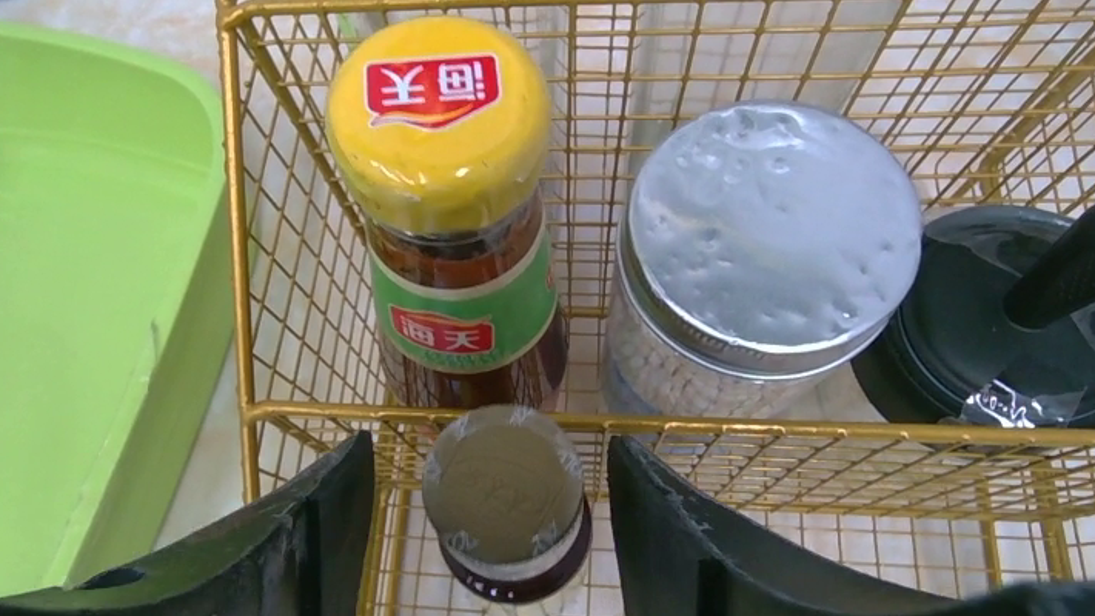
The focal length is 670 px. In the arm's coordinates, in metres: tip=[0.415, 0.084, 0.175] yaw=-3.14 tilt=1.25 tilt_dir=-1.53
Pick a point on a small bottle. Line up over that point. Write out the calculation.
Small bottle: pixel (438, 99)
Where the gripper would land: (490, 450)
Gap right in the picture: about 0.002 m
Gap up in the picture: about 0.033 m
Picture right, in the arm's axes = (cos(yaw), sin(yaw)) = (cos(-3.14), sin(-3.14)) = (-1.000, -0.002)
Picture up, in the arm's axes = (-sin(yaw), cos(yaw)) = (0.002, -1.000)
Move = gap right * picture right + gap up * picture up = 0.002 * (-1.000, -0.002) + 0.033 * (0.002, -1.000) = (-0.002, -0.033) m
Goal = tip + move = (0.415, 0.084) + (-0.002, -0.033) = (0.413, 0.051) m
Distance to move = sqrt((-0.002)^2 + (-0.033)^2) = 0.033 m
Lined up before moving (within 0.02 m)? 0.033 >= 0.02, so no
